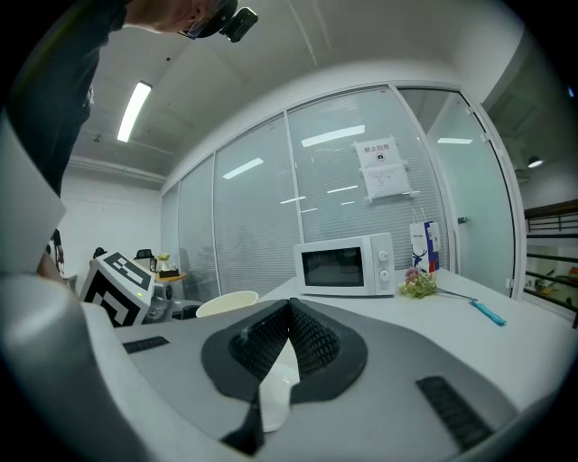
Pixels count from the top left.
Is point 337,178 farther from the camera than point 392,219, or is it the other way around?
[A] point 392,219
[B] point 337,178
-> B
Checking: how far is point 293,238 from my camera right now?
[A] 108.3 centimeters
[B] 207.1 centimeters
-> A
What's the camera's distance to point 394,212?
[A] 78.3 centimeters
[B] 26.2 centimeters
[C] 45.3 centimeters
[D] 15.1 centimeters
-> A
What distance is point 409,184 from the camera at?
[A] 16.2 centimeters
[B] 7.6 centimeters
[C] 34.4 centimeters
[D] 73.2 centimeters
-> D
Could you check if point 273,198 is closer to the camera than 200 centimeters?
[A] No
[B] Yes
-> B
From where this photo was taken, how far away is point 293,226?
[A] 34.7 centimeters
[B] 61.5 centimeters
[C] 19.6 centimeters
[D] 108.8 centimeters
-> D
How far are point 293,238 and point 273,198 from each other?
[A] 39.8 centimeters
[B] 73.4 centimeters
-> A
